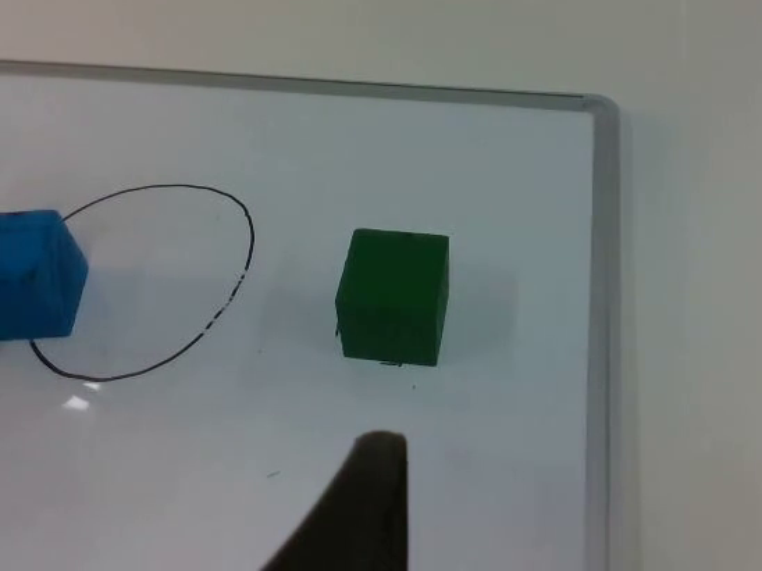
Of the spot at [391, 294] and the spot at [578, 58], the spot at [578, 58] is lower.
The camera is 35.5 cm above the table.
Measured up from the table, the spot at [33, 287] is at 3.3 cm.
